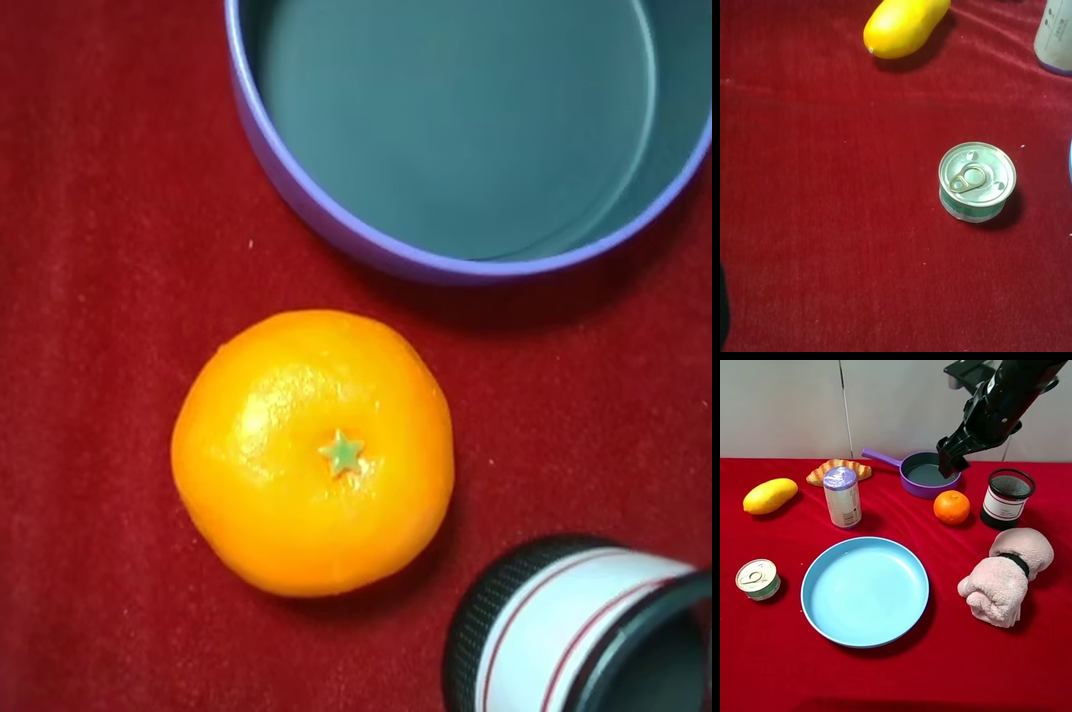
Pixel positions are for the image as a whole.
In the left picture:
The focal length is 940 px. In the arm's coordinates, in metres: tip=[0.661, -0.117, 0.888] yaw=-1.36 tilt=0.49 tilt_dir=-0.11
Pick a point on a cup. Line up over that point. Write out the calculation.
Cup: pixel (578, 649)
Going straight down, the gripper lands at: (262, 537)
Offset right in the picture ≈ 0.070 m
Offset up in the picture ≈ -0.025 m
Picture right, in the arm's axes = (cos(yaw), sin(yaw)) = (cos(-1.36), sin(-1.36)) = (0.209, -0.978)
Picture up, in the arm's axes = (-sin(yaw), cos(yaw)) = (0.978, 0.209)
Move = offset right × picture right + offset up × picture up = 0.070 × (0.209, -0.978) + (-0.025) × (0.978, 0.209) = (-0.010, -0.074) m
Goal = tip + move = (0.661, -0.117) + (-0.010, -0.074) = (0.651, -0.191) m
Distance to move = √((-0.010)² + (-0.074)²) = 0.075 m
Lined up to begin with (within 0.02 m)? 0.075 ≥ 0.02, so no
